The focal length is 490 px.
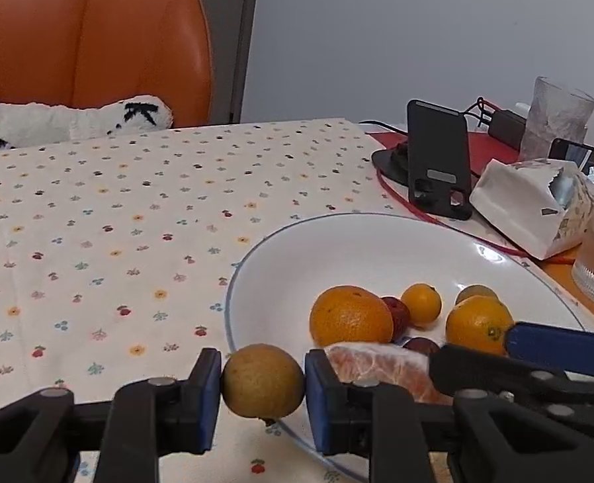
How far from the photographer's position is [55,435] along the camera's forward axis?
0.251 feet

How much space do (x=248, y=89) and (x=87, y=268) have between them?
1.629 meters

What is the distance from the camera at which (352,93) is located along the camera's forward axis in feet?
4.303

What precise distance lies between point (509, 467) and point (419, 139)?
16.05 inches

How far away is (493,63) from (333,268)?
820 millimetres

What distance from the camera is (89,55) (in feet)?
2.248

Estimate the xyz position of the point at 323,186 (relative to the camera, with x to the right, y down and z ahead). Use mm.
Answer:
(24, -49, 436)

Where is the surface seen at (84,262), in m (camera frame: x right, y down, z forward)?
(-0.134, 0.013, 0.293)

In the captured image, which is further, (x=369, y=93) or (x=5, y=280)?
(x=369, y=93)

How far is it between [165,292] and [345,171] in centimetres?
24.6

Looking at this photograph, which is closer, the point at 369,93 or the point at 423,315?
the point at 423,315

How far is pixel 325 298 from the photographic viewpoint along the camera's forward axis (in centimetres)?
24.4

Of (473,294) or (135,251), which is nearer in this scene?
(473,294)

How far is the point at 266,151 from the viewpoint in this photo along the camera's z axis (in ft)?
1.554

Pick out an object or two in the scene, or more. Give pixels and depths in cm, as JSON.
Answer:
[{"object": "white plate", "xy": [271, 266], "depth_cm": 26.9}, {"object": "small brown-green fruit", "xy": [262, 382], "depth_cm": 14.1}, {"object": "tablecloth", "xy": [6, 253], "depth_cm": 28.4}]

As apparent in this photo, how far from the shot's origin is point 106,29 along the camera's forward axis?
0.670 meters

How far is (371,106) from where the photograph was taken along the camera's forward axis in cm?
126.1

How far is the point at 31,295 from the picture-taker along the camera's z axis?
0.258 meters
